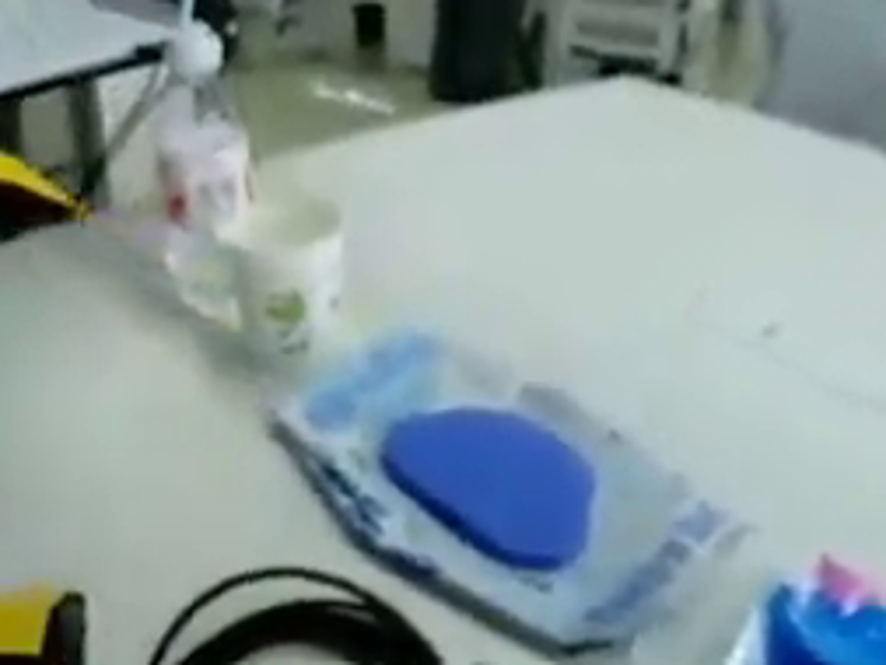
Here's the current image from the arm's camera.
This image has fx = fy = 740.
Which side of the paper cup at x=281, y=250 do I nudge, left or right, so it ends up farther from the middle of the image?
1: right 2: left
1
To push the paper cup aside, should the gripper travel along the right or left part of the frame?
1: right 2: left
2
